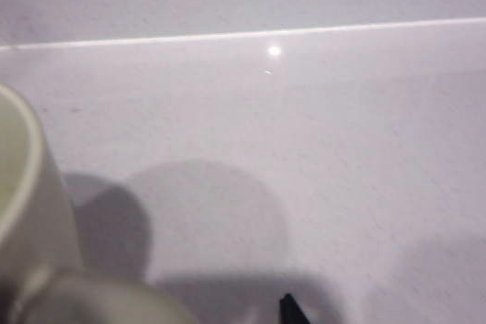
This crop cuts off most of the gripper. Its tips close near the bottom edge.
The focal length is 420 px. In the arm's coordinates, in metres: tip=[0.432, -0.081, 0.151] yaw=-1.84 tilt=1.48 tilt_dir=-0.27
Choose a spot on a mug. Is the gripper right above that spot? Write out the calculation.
Mug: pixel (10, 245)
Spot straight below the gripper: below the image
Error right in the image ≈ -0.040 m
Error up in the image ≈ 0.000 m
Image right, in the arm's axes = (cos(yaw), sin(yaw)) = (cos(-1.84), sin(-1.84)) = (-0.266, -0.964)
Image up, in the arm's axes = (-sin(yaw), cos(yaw)) = (0.964, -0.266)
Move = error right × image right + error up × image up = -0.040 × (-0.266, -0.964) + 0.000 × (0.964, -0.266) = (0.011, 0.039) m
Goal = tip + move = (0.432, -0.081) + (0.011, 0.039) = (0.443, -0.042) m
Length of the move = √(0.011² + 0.039²) = 0.041 m
Lined up (within 0.02 m)? 0.041 ≥ 0.02, so no
